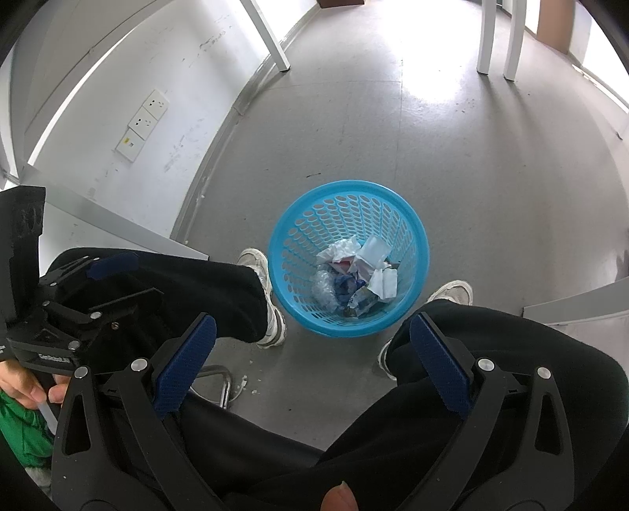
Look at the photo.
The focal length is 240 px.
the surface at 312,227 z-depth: 0.49 m.
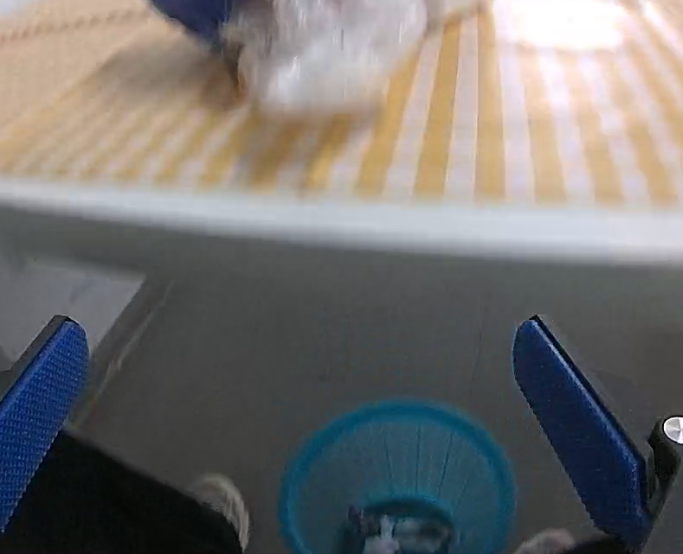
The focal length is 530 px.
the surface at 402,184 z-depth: 0.19 m.
